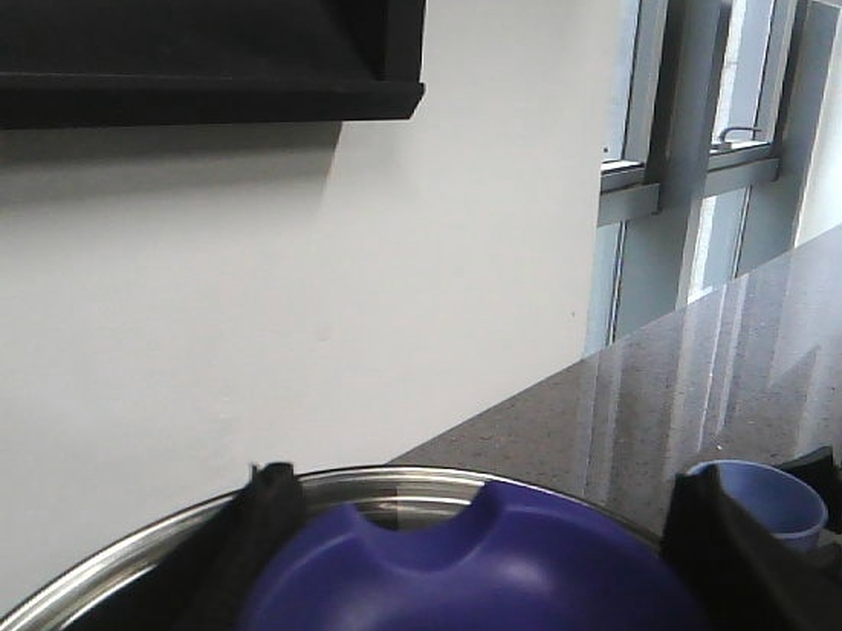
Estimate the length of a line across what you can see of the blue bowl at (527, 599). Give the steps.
Physical size ≈ 5.4 cm
Edge pixels: (252, 593), (688, 593)
Apparent size = 688 - 252 = 436 px
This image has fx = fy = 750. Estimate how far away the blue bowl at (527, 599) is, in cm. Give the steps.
Distance from the camera = focal length * physical size / apparent size = 750 * 5.4 / 436 = 9.3 cm
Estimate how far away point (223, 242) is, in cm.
46.8
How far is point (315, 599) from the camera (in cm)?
9.0
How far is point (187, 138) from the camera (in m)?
0.43
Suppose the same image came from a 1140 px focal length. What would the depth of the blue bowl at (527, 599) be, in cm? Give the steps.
Distance from the camera = focal length * physical size / apparent size = 1140 * 5.4 / 436 = 14.1 cm
